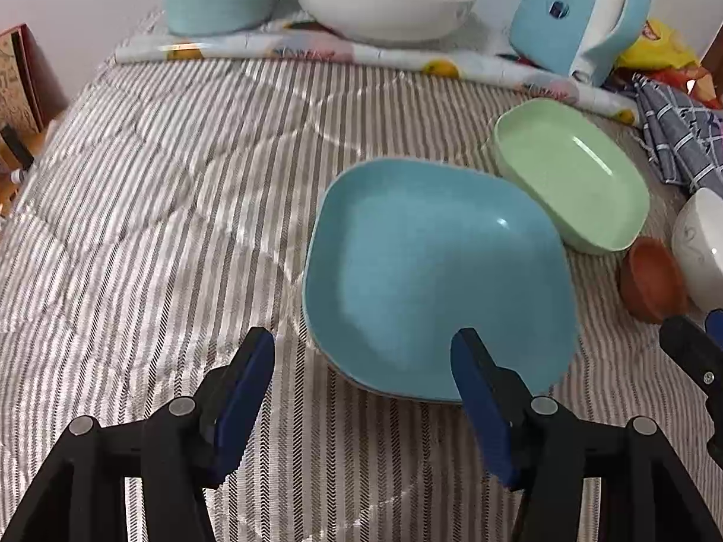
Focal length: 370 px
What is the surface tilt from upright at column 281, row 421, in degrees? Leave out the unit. 90
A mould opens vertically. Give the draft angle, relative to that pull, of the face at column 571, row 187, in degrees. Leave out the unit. 90
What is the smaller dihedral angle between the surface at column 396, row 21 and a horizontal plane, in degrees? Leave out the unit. 75
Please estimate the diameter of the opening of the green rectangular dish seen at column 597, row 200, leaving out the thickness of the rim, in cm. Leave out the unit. 14
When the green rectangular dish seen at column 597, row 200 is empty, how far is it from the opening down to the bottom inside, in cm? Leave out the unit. 3
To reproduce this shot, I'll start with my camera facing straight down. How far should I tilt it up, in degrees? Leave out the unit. 27
